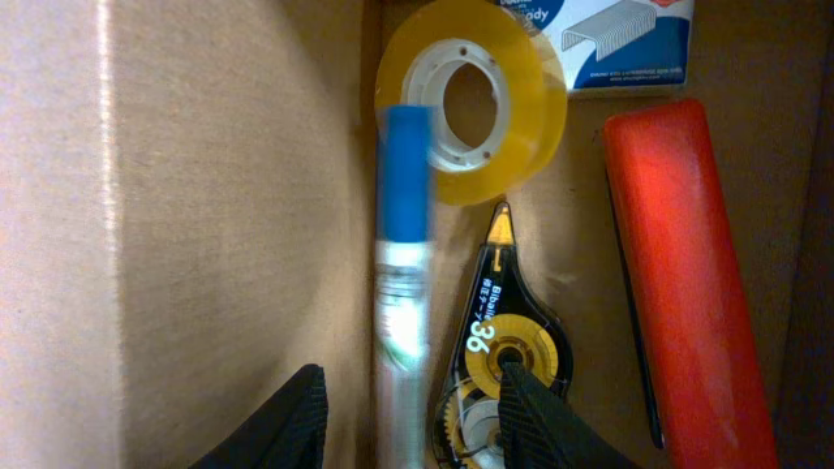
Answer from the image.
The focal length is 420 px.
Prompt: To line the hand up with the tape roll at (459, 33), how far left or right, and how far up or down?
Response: right 1.2cm / up 7.1cm

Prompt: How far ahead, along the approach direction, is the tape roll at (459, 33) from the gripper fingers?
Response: 5.7cm

